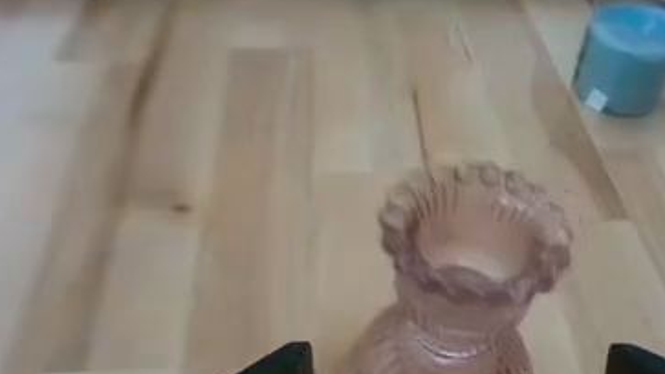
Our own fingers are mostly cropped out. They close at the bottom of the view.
Prompt: Work out how the tool tip must move in its own frame to touch the blue candle. (Unit: centimetres)
Response: 10.3 centimetres right, 6.4 centimetres up, 21.2 centimetres forward

